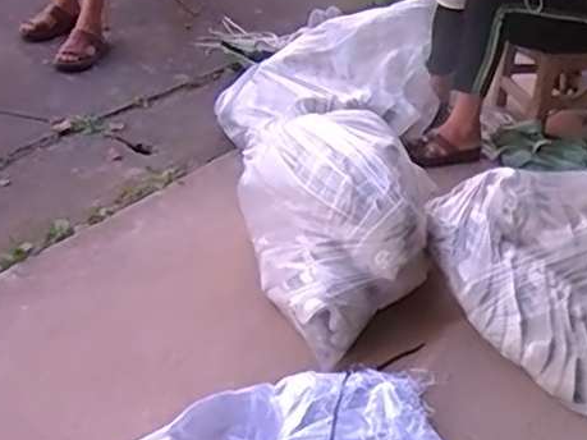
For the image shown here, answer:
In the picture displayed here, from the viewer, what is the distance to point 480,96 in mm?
1906

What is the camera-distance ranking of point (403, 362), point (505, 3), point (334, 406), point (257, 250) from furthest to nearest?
point (505, 3)
point (257, 250)
point (403, 362)
point (334, 406)

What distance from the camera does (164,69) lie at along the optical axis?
7.824 feet

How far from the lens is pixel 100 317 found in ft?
4.551

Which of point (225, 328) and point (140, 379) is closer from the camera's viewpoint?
point (140, 379)

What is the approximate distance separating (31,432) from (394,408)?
21.89 inches

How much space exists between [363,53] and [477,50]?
0.330 meters

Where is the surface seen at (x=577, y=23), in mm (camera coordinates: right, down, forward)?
(768, -530, 1911)

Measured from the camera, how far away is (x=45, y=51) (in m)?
2.511

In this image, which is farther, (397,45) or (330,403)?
(397,45)

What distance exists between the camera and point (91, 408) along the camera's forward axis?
1220 millimetres

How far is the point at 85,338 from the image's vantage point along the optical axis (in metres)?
1.337

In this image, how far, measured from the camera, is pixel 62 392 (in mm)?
1243

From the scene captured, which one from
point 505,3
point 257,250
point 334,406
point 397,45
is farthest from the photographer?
point 397,45

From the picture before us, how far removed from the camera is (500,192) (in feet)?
4.463

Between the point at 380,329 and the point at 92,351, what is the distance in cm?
50.7

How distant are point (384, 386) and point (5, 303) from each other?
2.379 ft

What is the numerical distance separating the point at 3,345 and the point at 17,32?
62.76 inches

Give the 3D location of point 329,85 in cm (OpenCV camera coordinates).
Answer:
(10.1, -38.0, 202.6)

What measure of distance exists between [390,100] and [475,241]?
0.670 metres

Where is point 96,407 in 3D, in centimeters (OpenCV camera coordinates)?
(-31.2, 29.3, 122.1)

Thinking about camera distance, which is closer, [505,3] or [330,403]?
[330,403]

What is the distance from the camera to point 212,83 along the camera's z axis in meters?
2.446
